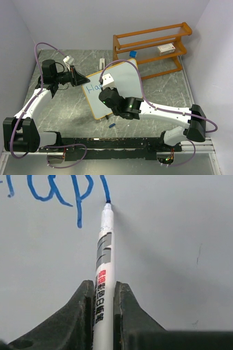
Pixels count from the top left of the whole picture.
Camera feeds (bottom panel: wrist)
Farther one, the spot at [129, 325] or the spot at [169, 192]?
the spot at [169, 192]
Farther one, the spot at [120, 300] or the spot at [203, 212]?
the spot at [203, 212]
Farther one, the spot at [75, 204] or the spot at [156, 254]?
the spot at [156, 254]
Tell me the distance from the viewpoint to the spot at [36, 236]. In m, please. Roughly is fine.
0.22 meters
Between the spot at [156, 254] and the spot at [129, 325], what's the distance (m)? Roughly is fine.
0.15 meters
